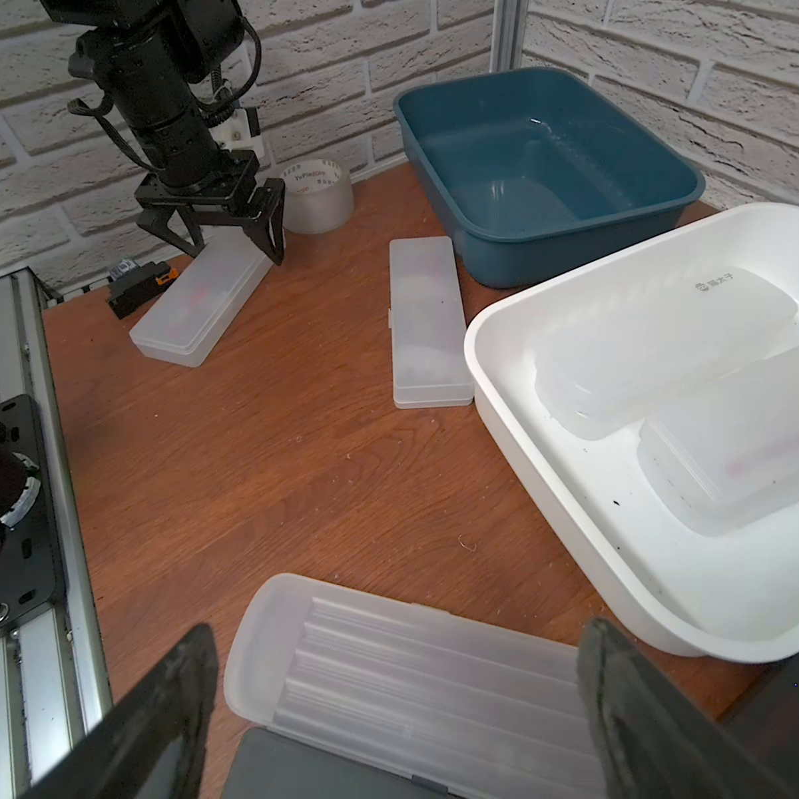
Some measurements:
Compute the lateral displacement of the ribbed frosted case at <373, 657> from the center of the fingertips. A rough figure will do. -> Left by 0.02 metres
Along the gripper's forward direction, how far do the fingertips have left to the ribbed frosted case at <373, 657>? A rough figure will do. -> 0.10 metres
If I want the jaws centered on the ribbed frosted case at <373, 657> vertically in the wrist view, how far up or down do I go? A rough figure will do. -> Down by 0.15 metres
